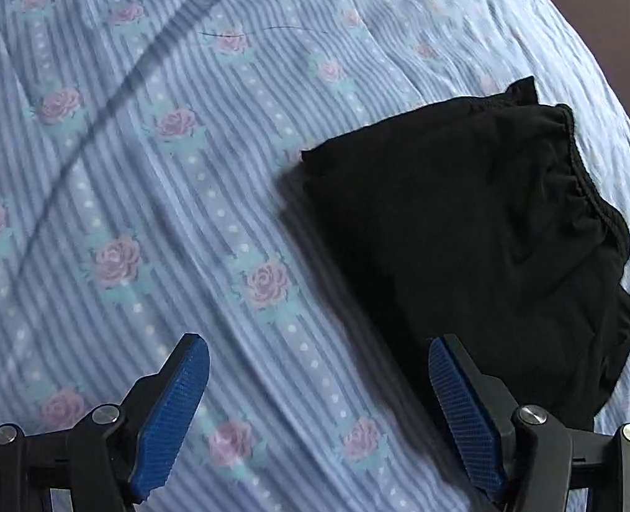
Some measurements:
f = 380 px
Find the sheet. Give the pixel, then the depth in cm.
[107, 98], 17.0 centimetres
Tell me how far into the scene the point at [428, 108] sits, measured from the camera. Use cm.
Looks like 23.5 centimetres.
